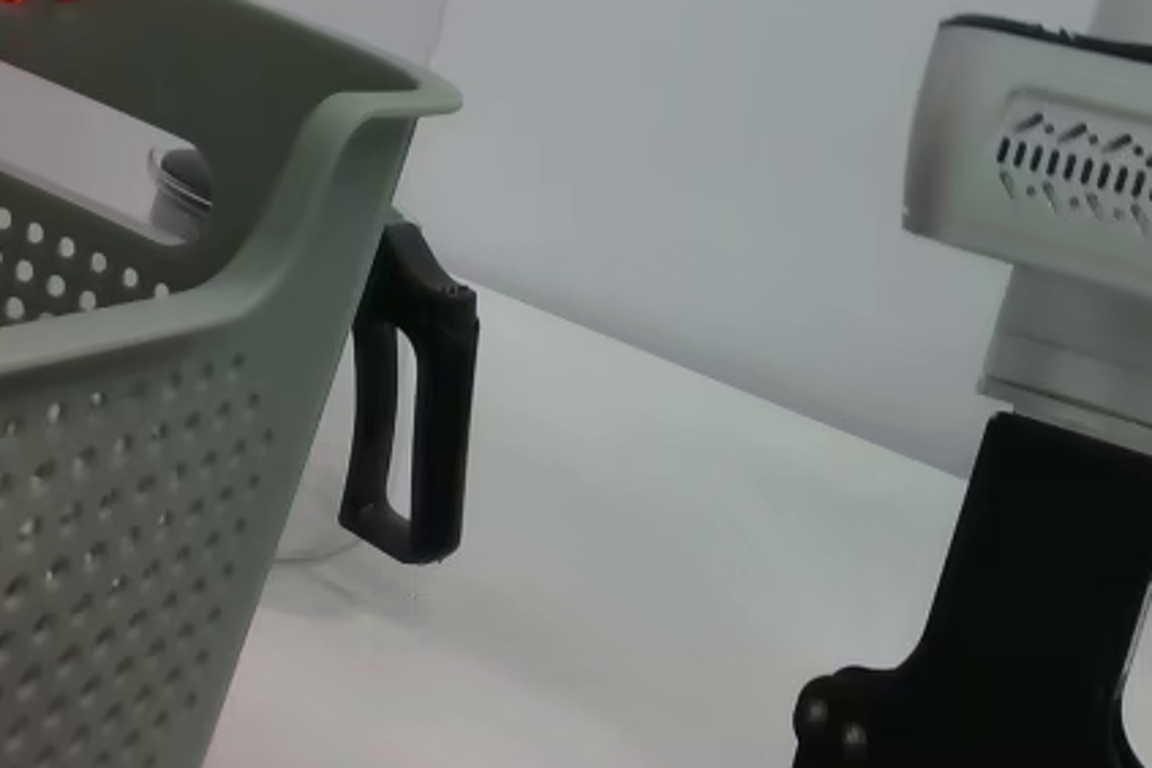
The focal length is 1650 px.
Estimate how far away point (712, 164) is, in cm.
93.7
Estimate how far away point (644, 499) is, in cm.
71.5
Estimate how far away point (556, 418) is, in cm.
78.2
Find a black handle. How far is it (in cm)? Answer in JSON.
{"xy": [412, 298], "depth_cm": 51.9}
